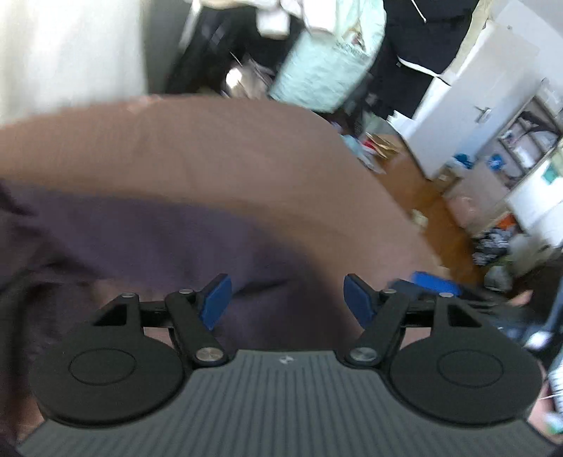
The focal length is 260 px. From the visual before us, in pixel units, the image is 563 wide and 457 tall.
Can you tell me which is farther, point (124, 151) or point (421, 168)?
point (421, 168)

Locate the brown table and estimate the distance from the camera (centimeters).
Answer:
[246,154], 47.4 centimeters

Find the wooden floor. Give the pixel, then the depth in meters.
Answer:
[432,207], 2.282 meters

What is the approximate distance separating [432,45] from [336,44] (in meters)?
0.56

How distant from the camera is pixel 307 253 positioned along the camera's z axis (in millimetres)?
388

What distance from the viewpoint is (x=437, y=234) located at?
202.5 centimetres

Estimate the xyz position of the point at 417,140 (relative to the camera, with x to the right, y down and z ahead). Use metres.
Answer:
(1.582, -0.991, 2.709)

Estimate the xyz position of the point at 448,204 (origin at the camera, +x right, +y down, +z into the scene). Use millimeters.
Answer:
(1796, -215, 2451)

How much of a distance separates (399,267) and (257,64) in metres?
0.87

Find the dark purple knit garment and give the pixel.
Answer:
[140, 239]

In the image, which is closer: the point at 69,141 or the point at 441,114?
the point at 69,141

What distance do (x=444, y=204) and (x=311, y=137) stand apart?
2511 millimetres

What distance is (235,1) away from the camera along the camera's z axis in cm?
46.3

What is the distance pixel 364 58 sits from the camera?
88.9 centimetres

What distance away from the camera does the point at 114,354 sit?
5.3 centimetres

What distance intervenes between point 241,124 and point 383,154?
6.497 feet

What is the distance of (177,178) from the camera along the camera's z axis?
37.3 centimetres

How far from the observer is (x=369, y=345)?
0.214ft

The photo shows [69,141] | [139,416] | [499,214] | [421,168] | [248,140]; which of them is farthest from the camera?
[421,168]

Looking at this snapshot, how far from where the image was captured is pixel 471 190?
7.242 feet
